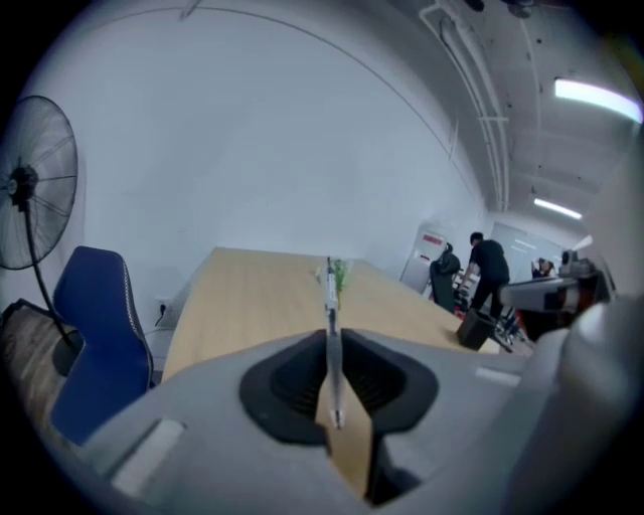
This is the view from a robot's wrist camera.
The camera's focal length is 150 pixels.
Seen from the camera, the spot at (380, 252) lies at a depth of 1.277 m.
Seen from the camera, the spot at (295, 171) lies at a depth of 0.731 m.
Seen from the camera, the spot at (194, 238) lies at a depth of 0.606 m.
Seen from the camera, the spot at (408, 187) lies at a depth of 1.169 m.
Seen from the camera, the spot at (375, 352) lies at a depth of 0.070 m.
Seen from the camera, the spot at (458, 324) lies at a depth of 0.528 m.
